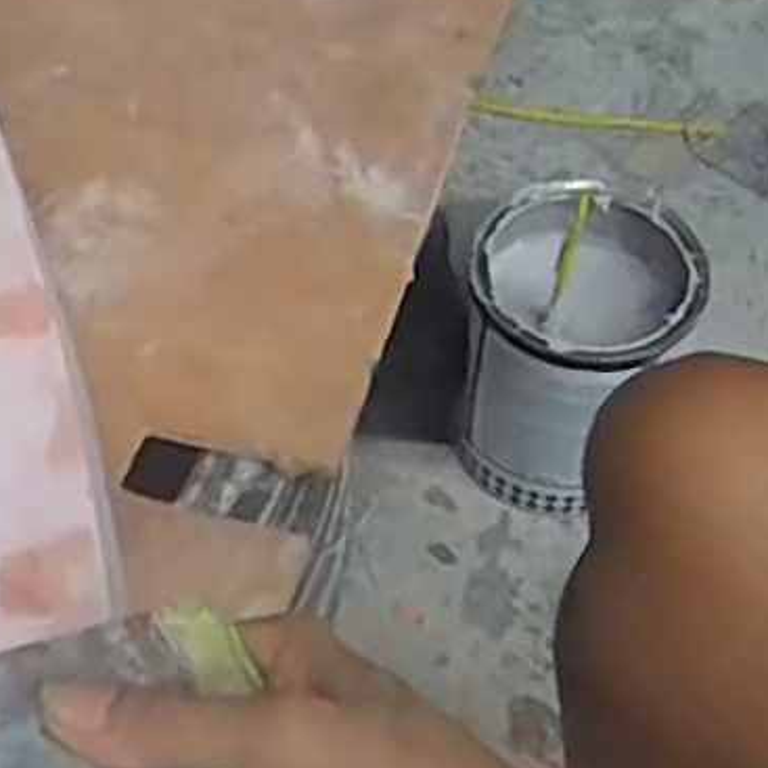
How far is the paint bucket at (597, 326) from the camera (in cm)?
89.3
